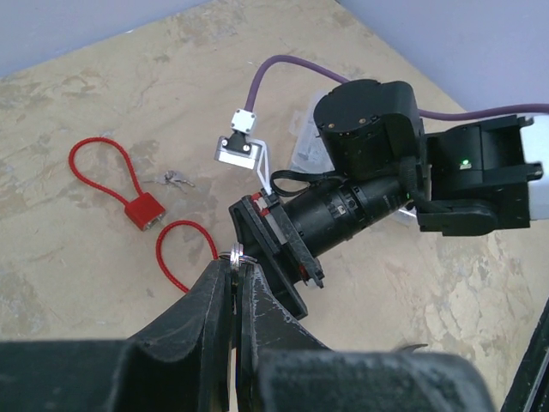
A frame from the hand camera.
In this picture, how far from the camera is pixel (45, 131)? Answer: Approx. 16.7 in
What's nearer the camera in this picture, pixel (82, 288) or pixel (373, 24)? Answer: Pixel (82, 288)
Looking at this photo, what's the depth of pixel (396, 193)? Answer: Approx. 11.9 in
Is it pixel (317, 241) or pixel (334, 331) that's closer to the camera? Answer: Pixel (317, 241)
